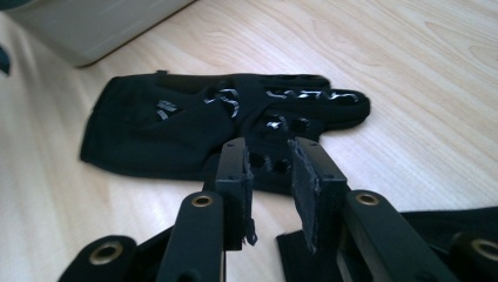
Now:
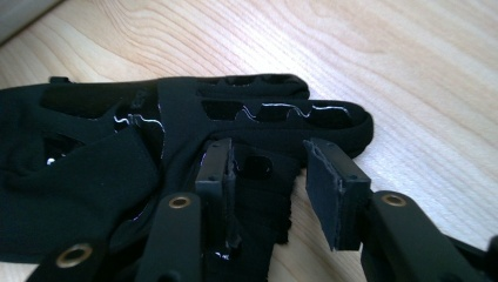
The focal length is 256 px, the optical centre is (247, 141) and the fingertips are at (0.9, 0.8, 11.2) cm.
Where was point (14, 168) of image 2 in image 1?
[137, 122]
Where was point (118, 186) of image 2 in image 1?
[208, 133]
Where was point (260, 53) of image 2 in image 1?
[298, 62]
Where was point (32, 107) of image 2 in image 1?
[150, 86]
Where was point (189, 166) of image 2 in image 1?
[253, 125]
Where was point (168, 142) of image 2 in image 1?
[242, 109]
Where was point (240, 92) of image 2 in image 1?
[287, 83]
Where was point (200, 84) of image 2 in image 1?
[261, 77]
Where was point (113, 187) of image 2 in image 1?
[205, 134]
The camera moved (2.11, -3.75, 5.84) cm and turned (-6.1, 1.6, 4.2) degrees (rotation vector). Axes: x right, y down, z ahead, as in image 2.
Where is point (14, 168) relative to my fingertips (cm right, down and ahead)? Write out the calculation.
Match in image 1: (137, 122)
Lens distortion: small
Without the rotation = (137, 122) rotated by (6.1, -1.6, -4.2) degrees = (125, 103)
Shift in x = 125 - 14 = 111 px
Pixels from centre = 125 - 247 = -122 px
Depth = (focal length * move right - pixels from centre * move ahead) / shift = (256 * 2.11 - (-122) * 5.84) / 111 = (540.16 - (-712.48)) / 111 = 1252.64 / 111 = 11.3 cm
Right of the camera = (x - centre x) * depth / focal length = (14 - 247) * 11.3 / 256 = -10.3 cm
Down from the camera = (y - centre y) * depth / focal length = (168 - 141) * 11.3 / 256 = 1.2 cm
From the fingertips = (right, down, depth) - fingertips = (-10.3, 1.2, 11.3) - (0.9, 0.8, 11.2) = (-11.2, 0.4, 0.1) cm
Between the fingers? no
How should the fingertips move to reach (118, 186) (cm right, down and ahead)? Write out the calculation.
Match in image 1: (208, 133)
Lens distortion: small
Without the rotation = (208, 133) rotated by (6.1, -1.6, -4.2) degrees = (199, 109)
Shift in x = 199 - 118 = 81 px
Pixels from centre = 199 - 247 = -48 px
Depth = (focal length * move right - pixels from centre * move ahead) / shift = (256 * 2.11 - (-48) * 5.84) / 81 = (540.16 - (-280.32)) / 81 = 820.48 / 81 = 10.1 cm
Right of the camera = (x - centre x) * depth / focal length = (118 - 247) * 10.1 / 256 = -5.1 cm
Down from the camera = (y - centre y) * depth / focal length = (186 - 141) * 10.1 / 256 = 1.8 cm
From the fingertips = (right, down, depth) - fingertips = (-5.1, 1.8, 10.1) - (0.9, 0.8, 11.2) = (-6.0, 1.0, -1.1) cm
Between the fingers? no
